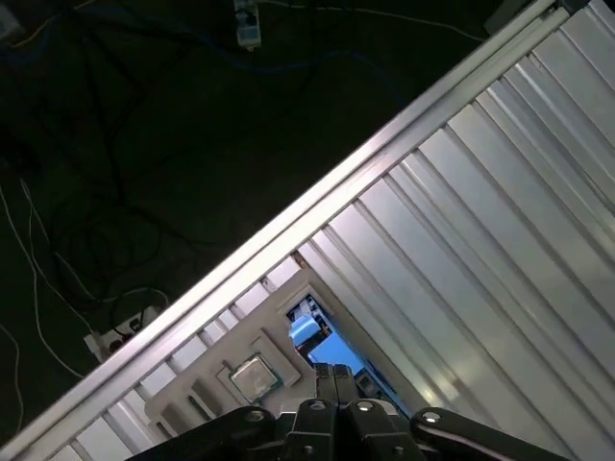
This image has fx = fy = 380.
The width across the small square silver processor chip at pixel column 253, row 378 works out to 35mm.
The camera sees the small square silver processor chip at pixel column 253, row 378 at a depth of 348mm.
